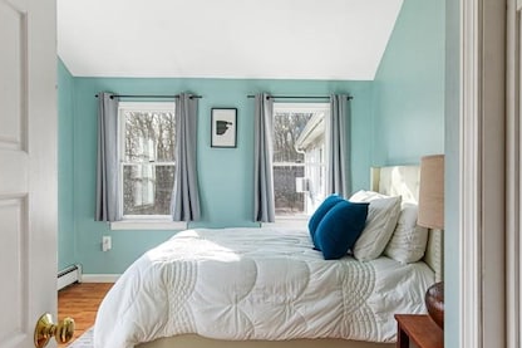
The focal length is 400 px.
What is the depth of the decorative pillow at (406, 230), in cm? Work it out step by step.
Endpoints: (416, 204), (395, 261)
Real size: about 36.0 cm
Size in the image = sqrt((416 - 395)^2 + (261 - 204)^2) = 61 px
Distance from the camera = focal length * real size / size in the image = 400 * 36.0 / 61 = 236.1 cm
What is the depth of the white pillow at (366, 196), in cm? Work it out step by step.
Endpoints: (351, 195), (389, 196)
Real size: about 31.1 cm
Size in the image = sqrt((389 - 351)^2 + (196 - 195)^2) = 38 px
Distance from the camera = focal length * real size / size in the image = 400 * 31.1 / 38 = 327.4 cm
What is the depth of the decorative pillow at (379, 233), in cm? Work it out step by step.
Endpoints: (387, 196), (367, 261)
Real size: about 42.6 cm
Size in the image = sqrt((387 - 367)^2 + (261 - 196)^2) = 68 px
Distance from the camera = focal length * real size / size in the image = 400 * 42.6 / 68 = 250.6 cm
